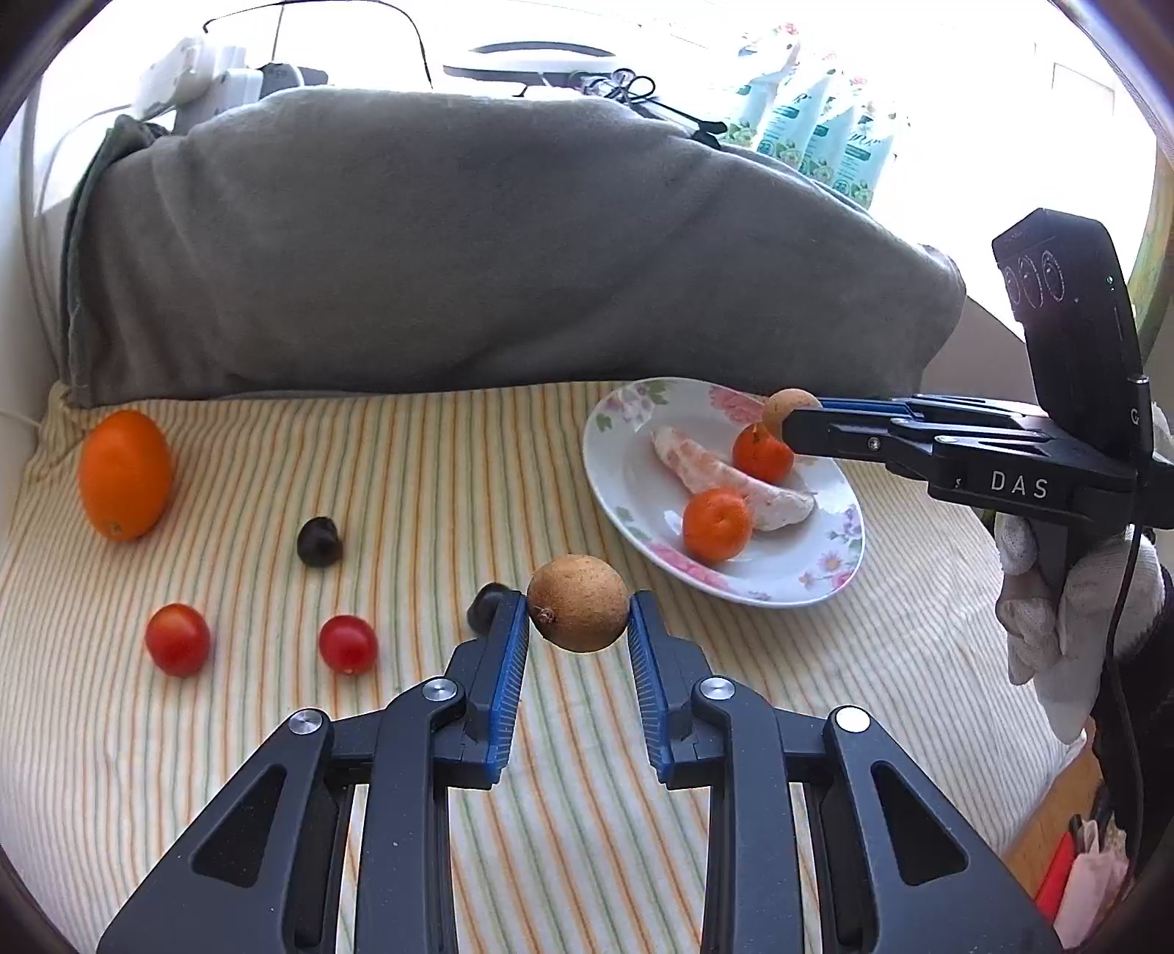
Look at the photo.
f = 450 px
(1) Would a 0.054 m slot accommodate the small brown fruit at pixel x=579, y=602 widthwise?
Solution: yes
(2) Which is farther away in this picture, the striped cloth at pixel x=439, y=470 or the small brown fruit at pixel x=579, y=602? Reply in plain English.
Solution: Between the striped cloth at pixel x=439, y=470 and the small brown fruit at pixel x=579, y=602, the one lying at greater depth is the striped cloth.
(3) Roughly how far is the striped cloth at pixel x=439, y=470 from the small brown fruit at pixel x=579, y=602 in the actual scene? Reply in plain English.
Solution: A straight line from the striped cloth at pixel x=439, y=470 to the small brown fruit at pixel x=579, y=602 would be 0.155 m long.
